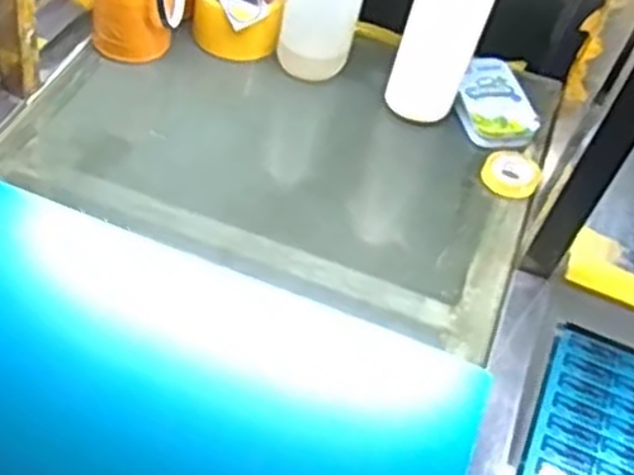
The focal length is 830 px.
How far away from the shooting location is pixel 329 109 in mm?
878

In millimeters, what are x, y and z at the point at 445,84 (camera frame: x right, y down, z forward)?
(116, -143, 829)

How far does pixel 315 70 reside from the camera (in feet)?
2.832

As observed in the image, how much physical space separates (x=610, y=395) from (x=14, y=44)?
57.3 centimetres

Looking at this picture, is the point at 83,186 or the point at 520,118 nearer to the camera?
the point at 83,186

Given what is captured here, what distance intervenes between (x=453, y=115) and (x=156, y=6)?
11.94 inches

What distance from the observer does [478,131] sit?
2.731ft

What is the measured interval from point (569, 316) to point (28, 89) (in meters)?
0.513

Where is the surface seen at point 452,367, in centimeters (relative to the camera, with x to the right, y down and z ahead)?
(10.3, 10.4, 68.3)

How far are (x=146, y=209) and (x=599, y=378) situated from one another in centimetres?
38.5

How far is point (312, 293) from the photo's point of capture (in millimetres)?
700

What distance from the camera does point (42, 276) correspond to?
2.161ft

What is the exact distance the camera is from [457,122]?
0.840 meters

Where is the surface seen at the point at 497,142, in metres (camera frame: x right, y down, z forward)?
(0.162, -0.087, 0.827)

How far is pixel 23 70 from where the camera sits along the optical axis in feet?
2.427

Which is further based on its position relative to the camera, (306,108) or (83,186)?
(306,108)

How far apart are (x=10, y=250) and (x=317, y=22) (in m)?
0.372

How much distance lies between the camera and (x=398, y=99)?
84.5cm

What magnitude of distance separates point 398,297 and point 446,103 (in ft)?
0.757

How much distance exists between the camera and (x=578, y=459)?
0.624 meters
